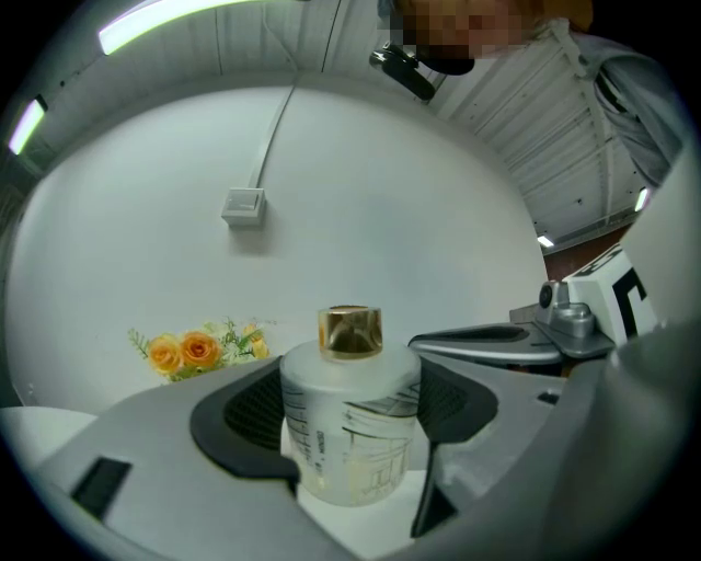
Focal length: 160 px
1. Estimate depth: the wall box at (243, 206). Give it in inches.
That's 12.4 inches.
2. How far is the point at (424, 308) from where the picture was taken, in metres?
The point at (424, 308) sits about 0.423 metres away.
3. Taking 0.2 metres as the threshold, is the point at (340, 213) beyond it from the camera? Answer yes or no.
Yes.
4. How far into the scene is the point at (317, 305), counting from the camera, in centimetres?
35.2 centimetres, roughly.
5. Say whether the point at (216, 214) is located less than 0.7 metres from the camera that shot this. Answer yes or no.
Yes.
